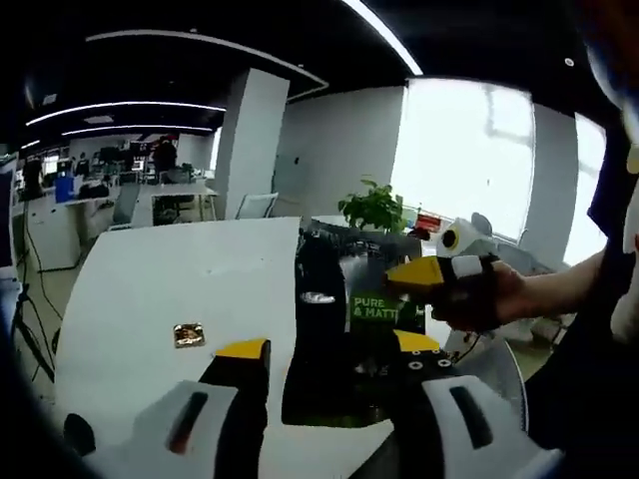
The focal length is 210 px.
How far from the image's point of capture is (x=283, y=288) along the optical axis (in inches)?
22.70

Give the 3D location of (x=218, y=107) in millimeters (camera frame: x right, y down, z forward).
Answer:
(-2511, -3120, 3825)

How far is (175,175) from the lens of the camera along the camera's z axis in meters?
2.830

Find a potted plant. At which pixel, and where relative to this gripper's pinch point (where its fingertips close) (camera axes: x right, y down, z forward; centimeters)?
[375, 205], offset (27.2, -22.6, 94.5)

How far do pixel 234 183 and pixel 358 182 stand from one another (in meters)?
1.764

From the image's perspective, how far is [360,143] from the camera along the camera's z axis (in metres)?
2.775

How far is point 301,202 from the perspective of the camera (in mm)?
3592

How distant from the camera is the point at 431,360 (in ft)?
0.225

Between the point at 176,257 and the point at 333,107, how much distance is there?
3319 mm

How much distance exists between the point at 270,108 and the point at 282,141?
3.664 ft

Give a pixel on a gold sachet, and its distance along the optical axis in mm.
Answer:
(189, 334), 325 mm

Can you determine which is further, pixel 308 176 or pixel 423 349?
pixel 308 176

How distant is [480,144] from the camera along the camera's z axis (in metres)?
1.754

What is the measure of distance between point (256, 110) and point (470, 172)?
293.8cm

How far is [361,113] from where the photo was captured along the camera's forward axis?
2690mm

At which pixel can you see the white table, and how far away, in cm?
[170,279], 47.6 cm

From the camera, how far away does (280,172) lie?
3.861 m

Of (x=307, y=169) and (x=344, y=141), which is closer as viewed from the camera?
(x=344, y=141)

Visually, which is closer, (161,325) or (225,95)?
(161,325)

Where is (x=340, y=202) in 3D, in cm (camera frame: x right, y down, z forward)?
(9.6, -20.9, 118.8)
